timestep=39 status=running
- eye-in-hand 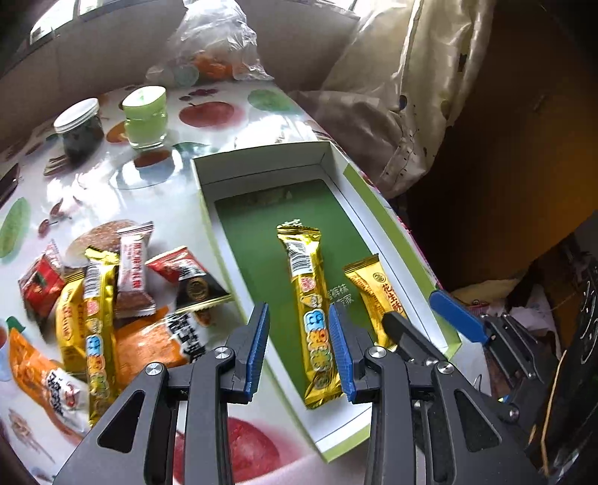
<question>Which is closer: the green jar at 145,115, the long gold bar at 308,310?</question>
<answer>the long gold bar</answer>
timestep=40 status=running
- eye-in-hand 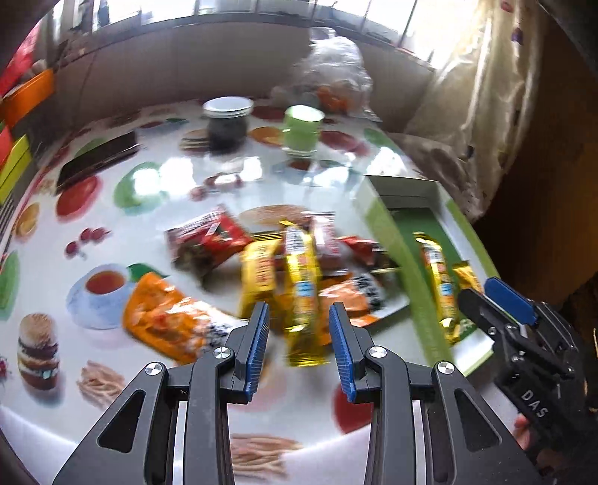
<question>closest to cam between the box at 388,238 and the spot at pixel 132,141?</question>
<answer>the box at 388,238</answer>
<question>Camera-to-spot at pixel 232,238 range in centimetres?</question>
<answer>about 19.2 centimetres</answer>
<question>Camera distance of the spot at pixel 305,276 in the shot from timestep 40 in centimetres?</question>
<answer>about 17.7 centimetres</answer>
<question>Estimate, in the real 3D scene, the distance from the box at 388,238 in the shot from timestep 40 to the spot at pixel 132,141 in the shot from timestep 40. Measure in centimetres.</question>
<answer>about 39.8 centimetres</answer>
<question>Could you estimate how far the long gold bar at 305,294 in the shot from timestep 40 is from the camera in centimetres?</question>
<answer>about 16.7 centimetres</answer>
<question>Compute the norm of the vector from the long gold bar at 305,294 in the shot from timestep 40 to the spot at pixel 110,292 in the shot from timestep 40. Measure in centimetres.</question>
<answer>about 17.7 centimetres</answer>
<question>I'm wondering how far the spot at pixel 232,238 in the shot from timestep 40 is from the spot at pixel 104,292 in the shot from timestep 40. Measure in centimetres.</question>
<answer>about 13.7 centimetres</answer>
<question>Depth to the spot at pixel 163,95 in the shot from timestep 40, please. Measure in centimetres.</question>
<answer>about 40.0 centimetres</answer>
